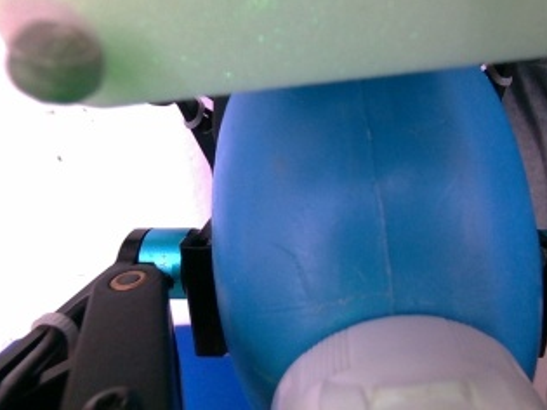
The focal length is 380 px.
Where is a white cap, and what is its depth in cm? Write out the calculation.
Pixel: (410, 362)
Edge pixels: (296, 363), (514, 363)
Size in the image = 514 - 296 = 218 px
True size ≈ 3.2 cm
Depth = focal length × true size / size in the image = 380 × 3.2 / 218 = 5.6 cm
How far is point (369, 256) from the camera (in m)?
0.061
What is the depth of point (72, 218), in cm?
27.8
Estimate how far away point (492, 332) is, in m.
0.062
